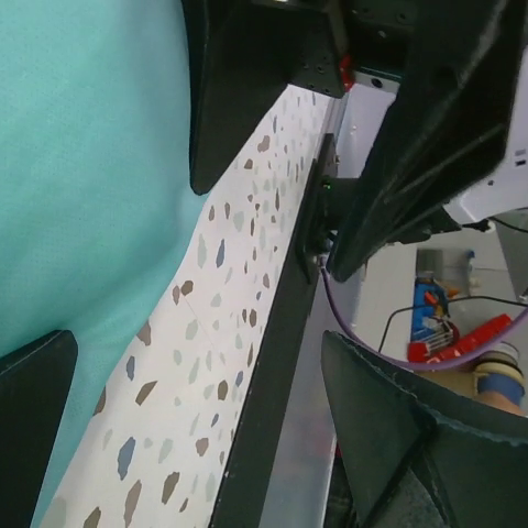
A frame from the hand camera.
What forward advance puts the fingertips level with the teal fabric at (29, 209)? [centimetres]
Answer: 1.2 cm
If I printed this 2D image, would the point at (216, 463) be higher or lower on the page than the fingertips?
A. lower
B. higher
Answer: A.
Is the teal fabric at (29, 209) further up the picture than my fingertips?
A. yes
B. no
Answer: A.
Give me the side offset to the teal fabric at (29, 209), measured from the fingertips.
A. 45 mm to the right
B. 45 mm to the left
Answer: B.
